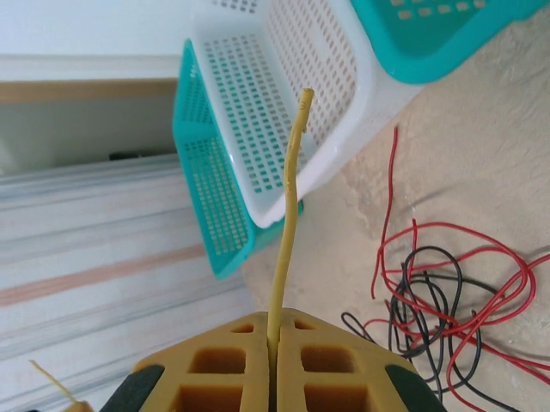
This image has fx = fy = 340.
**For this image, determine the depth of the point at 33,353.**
The point at 33,353 sits about 0.68 metres away.

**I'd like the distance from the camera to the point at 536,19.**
About 0.21 metres.

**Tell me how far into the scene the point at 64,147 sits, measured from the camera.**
Somewhere near 0.88 metres.

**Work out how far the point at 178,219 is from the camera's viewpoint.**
It's about 0.89 metres away.

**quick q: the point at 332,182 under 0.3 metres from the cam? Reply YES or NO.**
NO

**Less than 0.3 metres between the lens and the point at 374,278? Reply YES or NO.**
NO

